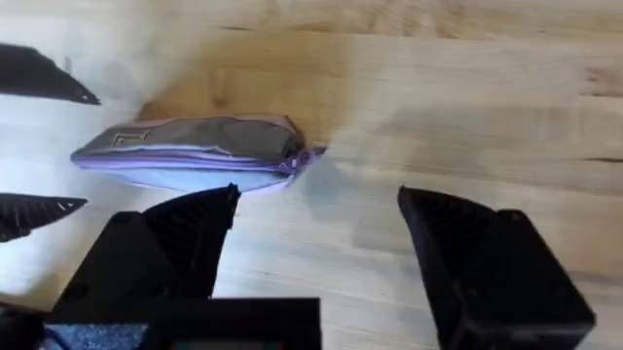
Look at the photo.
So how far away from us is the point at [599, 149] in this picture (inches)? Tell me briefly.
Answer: The point at [599, 149] lies at roughly 13.5 inches from the camera.
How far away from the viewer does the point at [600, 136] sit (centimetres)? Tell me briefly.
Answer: The depth of the point at [600, 136] is 34.1 centimetres.
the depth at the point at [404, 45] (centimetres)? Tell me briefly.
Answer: Looking through the camera, the point at [404, 45] is about 36.8 centimetres away.
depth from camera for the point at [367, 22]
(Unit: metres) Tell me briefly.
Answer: Along the camera's viewing axis, the point at [367, 22] is 0.374 metres out.
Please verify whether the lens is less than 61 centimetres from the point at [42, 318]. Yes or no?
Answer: yes
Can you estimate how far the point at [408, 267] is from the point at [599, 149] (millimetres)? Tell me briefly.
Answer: From the point at [599, 149] to the point at [408, 267] it is 217 millimetres.
